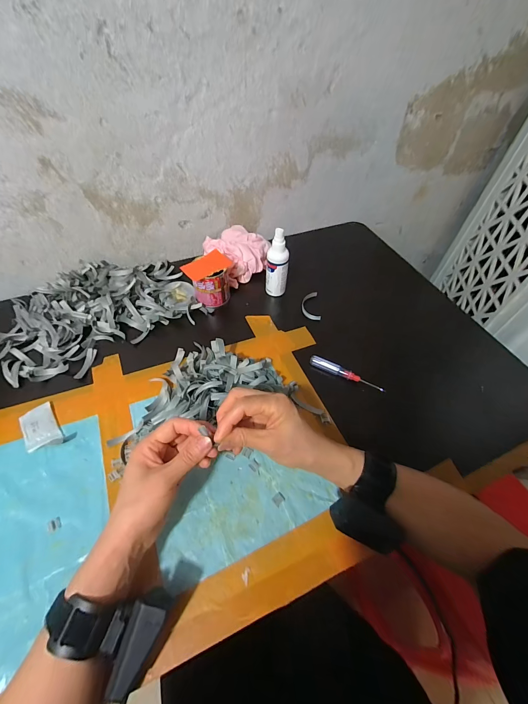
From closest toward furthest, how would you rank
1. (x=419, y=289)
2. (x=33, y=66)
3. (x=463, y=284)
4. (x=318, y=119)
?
1. (x=33, y=66)
2. (x=318, y=119)
3. (x=419, y=289)
4. (x=463, y=284)

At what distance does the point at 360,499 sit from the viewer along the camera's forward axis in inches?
12.00

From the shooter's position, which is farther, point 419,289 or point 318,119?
point 419,289

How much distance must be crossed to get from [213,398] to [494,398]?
1.745ft

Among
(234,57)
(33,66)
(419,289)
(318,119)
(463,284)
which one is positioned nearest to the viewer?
(33,66)

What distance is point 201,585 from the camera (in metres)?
0.30

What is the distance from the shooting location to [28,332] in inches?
18.95

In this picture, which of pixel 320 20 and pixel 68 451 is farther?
pixel 320 20

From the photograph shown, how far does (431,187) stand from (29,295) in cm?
97.5

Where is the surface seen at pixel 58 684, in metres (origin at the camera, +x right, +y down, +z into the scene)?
(-0.154, 0.250, 0.216)

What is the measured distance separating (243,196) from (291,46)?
0.22 meters

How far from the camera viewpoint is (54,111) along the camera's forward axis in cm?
39.1

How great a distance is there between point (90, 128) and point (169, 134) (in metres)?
0.11

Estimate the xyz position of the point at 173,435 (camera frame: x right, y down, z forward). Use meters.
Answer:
(-0.097, 0.090, 0.309)

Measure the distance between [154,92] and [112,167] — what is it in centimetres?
12.4

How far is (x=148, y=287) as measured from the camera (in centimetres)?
54.0

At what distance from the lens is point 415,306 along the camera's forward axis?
670mm

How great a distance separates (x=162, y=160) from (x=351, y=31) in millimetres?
357

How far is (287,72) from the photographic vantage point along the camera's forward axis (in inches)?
18.11

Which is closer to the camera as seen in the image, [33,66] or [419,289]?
[33,66]

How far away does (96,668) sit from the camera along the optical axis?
0.779 feet

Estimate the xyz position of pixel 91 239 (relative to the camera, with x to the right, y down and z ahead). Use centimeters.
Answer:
(-31.6, -20.7, 52.9)

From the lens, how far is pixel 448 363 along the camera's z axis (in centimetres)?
61.7
